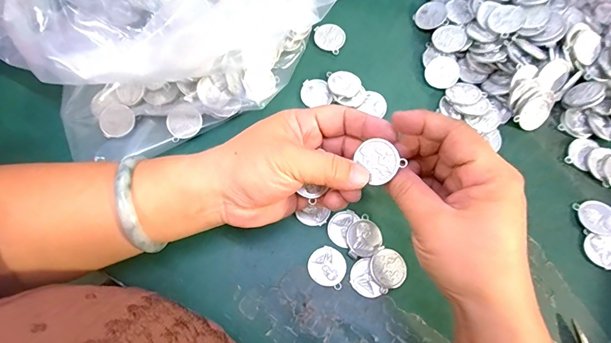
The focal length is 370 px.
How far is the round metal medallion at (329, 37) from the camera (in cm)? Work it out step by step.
Edges: (313, 39), (346, 39)
Physical span ≈ 3.1 cm
Apparent span = 346 − 313 = 33 px
Distance from the camera = focal length × physical span ÷ apparent span = 370 × 3.1 ÷ 33 = 34.8 cm
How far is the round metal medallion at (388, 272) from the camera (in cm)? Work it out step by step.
Edges: (385, 248), (385, 292)
Physical span ≈ 3.4 cm
Apparent span = 292 − 248 = 44 px
Distance from the camera = focal length × physical span ÷ apparent span = 370 × 3.4 ÷ 44 = 28.6 cm
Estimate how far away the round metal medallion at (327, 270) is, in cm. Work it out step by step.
Edges: (327, 245), (327, 287)
Physical span ≈ 3.2 cm
Apparent span = 287 − 245 = 42 px
Distance from the camera = focal length × physical span ÷ apparent span = 370 × 3.2 ÷ 42 = 28.2 cm
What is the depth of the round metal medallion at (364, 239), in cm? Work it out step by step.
Edges: (364, 214), (364, 257)
Physical span ≈ 3.4 cm
Apparent span = 257 − 214 = 43 px
Distance from the camera = focal length × physical span ÷ apparent span = 370 × 3.4 ÷ 43 = 29.3 cm
